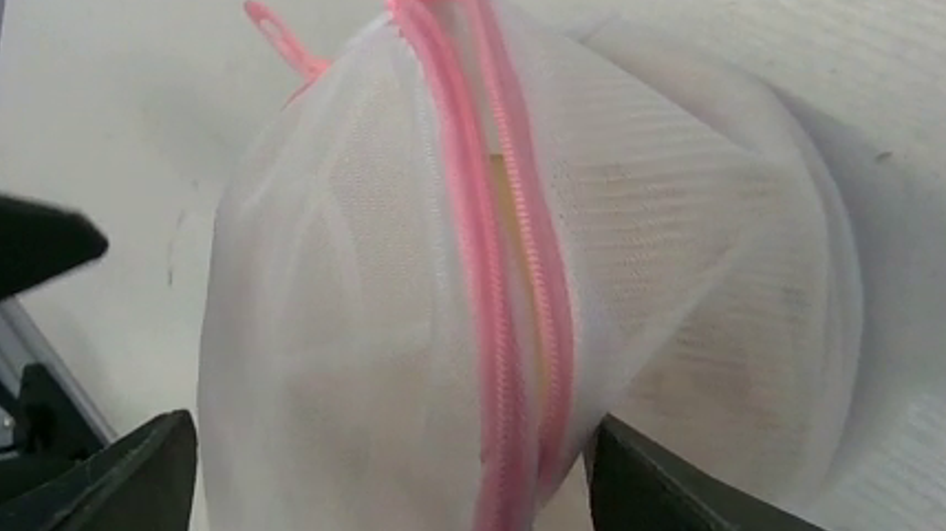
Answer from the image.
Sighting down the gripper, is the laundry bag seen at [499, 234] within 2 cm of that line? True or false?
false

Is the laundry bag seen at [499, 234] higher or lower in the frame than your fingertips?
higher

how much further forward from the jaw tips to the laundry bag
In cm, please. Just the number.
1.1

